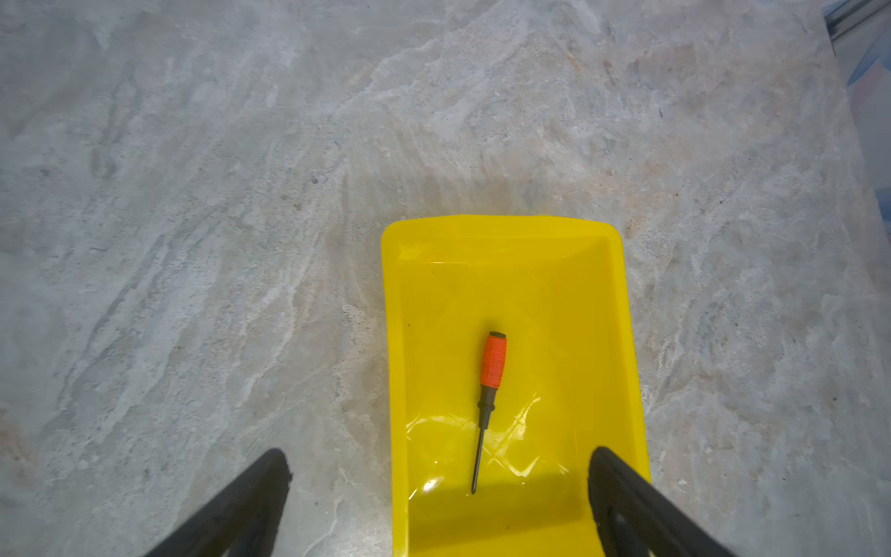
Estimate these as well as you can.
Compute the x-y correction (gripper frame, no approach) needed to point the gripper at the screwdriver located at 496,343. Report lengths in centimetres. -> right: 5.0 centimeters, then down: 7.0 centimeters
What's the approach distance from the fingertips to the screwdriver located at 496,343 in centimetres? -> 15.0 centimeters
